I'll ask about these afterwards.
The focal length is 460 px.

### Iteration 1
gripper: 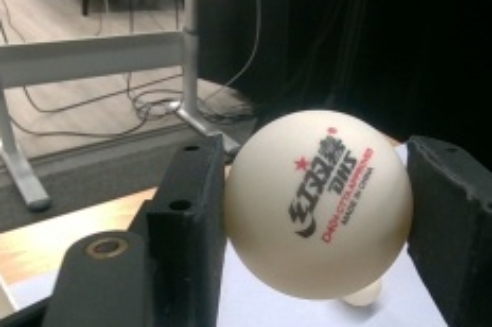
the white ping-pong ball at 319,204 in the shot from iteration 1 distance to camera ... 10.0 cm.

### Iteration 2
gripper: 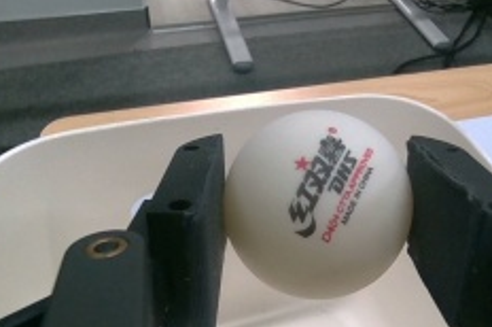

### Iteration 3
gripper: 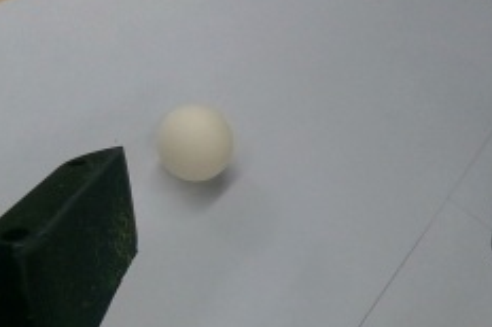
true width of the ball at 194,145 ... 3.7 cm.
